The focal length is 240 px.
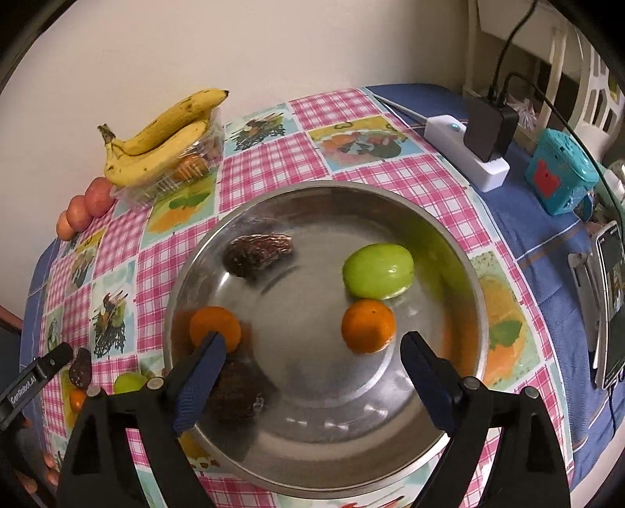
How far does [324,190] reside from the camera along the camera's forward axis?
19.8 cm

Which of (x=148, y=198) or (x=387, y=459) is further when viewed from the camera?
(x=148, y=198)

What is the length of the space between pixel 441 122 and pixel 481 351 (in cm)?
27.0

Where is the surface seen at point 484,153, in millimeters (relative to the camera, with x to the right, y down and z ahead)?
(185, -122, 184)

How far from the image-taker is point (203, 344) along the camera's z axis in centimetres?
9.2

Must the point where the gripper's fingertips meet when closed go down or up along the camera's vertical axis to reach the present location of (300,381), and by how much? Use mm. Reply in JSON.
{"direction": "down", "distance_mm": 48}

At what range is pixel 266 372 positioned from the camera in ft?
0.555

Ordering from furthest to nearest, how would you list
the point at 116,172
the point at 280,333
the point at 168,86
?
the point at 168,86, the point at 116,172, the point at 280,333

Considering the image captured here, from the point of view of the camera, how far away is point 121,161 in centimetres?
24.6

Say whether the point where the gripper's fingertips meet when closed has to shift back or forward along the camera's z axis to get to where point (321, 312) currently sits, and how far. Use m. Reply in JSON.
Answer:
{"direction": "forward", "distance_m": 0.055}

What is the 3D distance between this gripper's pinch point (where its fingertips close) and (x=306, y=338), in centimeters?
5.2

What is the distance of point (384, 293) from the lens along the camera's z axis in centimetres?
15.7

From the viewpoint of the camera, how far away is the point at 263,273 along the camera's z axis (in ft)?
0.681

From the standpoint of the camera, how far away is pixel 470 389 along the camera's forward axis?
0.201ft

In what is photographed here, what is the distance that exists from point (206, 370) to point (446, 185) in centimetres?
25.0

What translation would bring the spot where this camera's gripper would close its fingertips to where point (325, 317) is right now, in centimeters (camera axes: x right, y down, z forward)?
(1.0, 0.2, 5.3)

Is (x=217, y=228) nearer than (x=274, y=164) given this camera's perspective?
Yes

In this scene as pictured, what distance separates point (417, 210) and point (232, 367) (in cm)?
18.2

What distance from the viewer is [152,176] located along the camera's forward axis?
25.1 centimetres

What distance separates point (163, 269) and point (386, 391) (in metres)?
0.248

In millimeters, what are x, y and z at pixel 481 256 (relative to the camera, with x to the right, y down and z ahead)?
(153, -10, 176)

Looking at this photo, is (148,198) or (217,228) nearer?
(217,228)

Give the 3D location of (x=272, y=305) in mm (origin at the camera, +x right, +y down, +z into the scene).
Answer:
(-32, 31, 194)

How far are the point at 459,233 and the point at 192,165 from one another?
0.327m

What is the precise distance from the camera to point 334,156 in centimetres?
25.2

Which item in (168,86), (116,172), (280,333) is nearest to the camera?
(280,333)

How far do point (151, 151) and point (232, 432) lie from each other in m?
0.359
